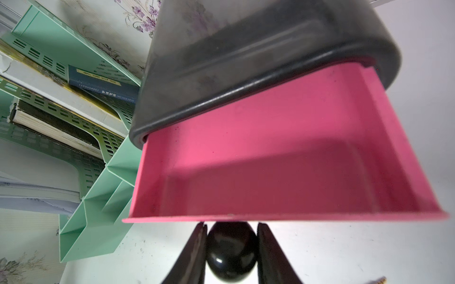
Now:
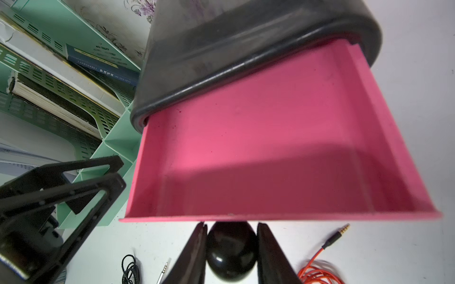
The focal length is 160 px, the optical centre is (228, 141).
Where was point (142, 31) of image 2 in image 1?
[144, 46]
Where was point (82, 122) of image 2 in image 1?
[85, 144]
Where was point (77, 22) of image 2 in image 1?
[78, 43]
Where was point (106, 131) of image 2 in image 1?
[110, 153]
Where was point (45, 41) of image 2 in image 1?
[46, 66]
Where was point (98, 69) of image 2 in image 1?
[100, 91]
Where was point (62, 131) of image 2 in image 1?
[66, 154]
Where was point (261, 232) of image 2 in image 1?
on the gripper
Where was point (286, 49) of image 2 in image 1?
moved
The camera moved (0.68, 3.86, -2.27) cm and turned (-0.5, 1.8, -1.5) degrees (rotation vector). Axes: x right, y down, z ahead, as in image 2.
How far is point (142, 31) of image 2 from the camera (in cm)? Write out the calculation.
Same point in image 1: (144, 46)
Lens distortion: small, but non-square pixels can throw off triangulation
Depth by eye ≈ 45.3 cm
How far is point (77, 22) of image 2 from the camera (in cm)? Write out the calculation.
Same point in image 1: (78, 43)
Lens distortion: small, but non-square pixels can throw off triangulation
Depth by eye ≈ 38.1 cm
